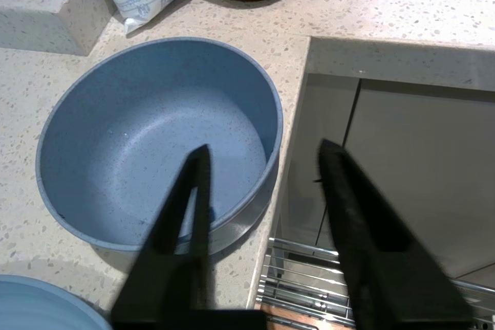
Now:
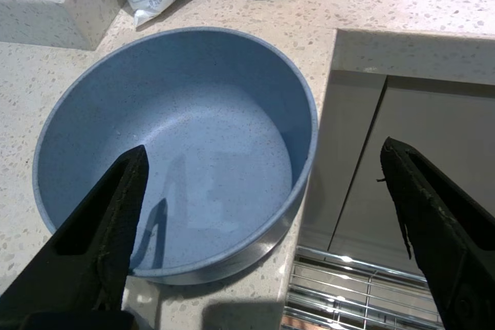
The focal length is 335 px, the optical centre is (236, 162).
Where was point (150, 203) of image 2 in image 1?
[140, 195]
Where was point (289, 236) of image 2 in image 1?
[264, 222]
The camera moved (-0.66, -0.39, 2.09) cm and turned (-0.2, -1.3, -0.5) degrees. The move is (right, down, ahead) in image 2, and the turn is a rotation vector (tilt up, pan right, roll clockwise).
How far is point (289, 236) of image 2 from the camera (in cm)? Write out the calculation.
Match in image 1: (264, 222)
Lens distortion: small
Corrected for the turn = (264, 222) rotated by (0.2, 1.3, 0.5) degrees = (271, 221)
Disparity in x = 271 - 289 = -18 px
Pixels from centre = 271 - 236 = 35 px
Depth = (focal length · move right - pixels from centre · move ahead) / disparity = (335 · (-0.66) - 35 · 2.09) / (-18) = (-221.1 - 73.15) / (-18) = -294.25 / (-18) = 16.3 cm
